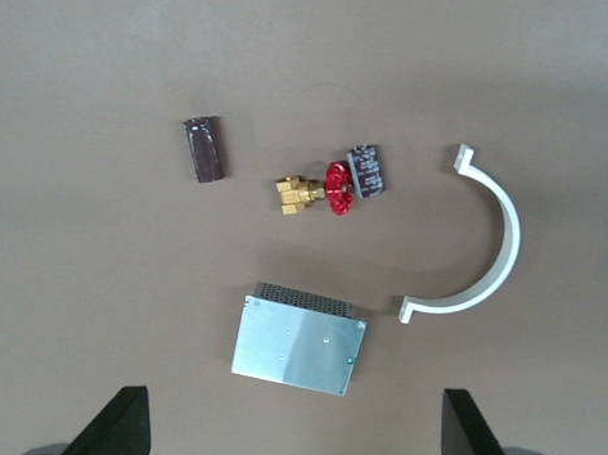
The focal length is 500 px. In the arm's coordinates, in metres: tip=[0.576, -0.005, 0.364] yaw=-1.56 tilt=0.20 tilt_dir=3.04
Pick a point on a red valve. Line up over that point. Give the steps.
Red valve: pixel (338, 176)
Going straight down, the gripper lands at: (323, 191)
Gap right in the image ≈ 0.015 m
Gap up in the image ≈ 0.018 m
Image right, in the arm's axes = (cos(yaw), sin(yaw)) = (cos(-1.56), sin(-1.56)) = (0.011, -1.000)
Image up, in the arm's axes = (-sin(yaw), cos(yaw)) = (1.000, 0.011)
Move = gap right × image right + gap up × image up = 0.015 × (0.011, -1.000) + 0.018 × (1.000, 0.011) = (0.018, -0.015) m
Goal = tip + move = (0.576, -0.005) + (0.018, -0.015) = (0.594, -0.020) m
Length of the move = √(0.018² + (-0.015)²) = 0.023 m
Lined up already (within 0.02 m)? 0.023 ≥ 0.02, so no
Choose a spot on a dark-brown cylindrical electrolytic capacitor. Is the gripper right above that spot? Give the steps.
Dark-brown cylindrical electrolytic capacitor: pixel (201, 129)
Going straight down, the gripper lands at: (323, 191)
Gap right in the image ≈ -0.116 m
Gap up in the image ≈ 0.063 m
Image right, in the arm's axes = (cos(yaw), sin(yaw)) = (cos(-1.56), sin(-1.56)) = (0.011, -1.000)
Image up, in the arm's axes = (-sin(yaw), cos(yaw)) = (1.000, 0.011)
Move = gap right × image right + gap up × image up = -0.116 × (0.011, -1.000) + 0.063 × (1.000, 0.011) = (0.062, 0.117) m
Goal = tip + move = (0.576, -0.005) + (0.062, 0.117) = (0.638, 0.112) m
Length of the move = √(0.062² + 0.117²) = 0.132 m
Lined up (within 0.02 m)? 0.132 ≥ 0.02, so no
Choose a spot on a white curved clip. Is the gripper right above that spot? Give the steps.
White curved clip: pixel (495, 276)
Going straight down, the gripper lands at: (323, 191)
Gap right in the image ≈ 0.180 m
Gap up in the image ≈ -0.096 m
Image right, in the arm's axes = (cos(yaw), sin(yaw)) = (cos(-1.56), sin(-1.56)) = (0.011, -1.000)
Image up, in the arm's axes = (-sin(yaw), cos(yaw)) = (1.000, 0.011)
Move = gap right × image right + gap up × image up = 0.180 × (0.011, -1.000) + (-0.096) × (1.000, 0.011) = (-0.094, -0.181) m
Goal = tip + move = (0.576, -0.005) + (-0.094, -0.181) = (0.482, -0.186) m
Length of the move = √((-0.094)² + (-0.181)²) = 0.204 m
Lined up (within 0.02 m)? 0.204 ≥ 0.02, so no
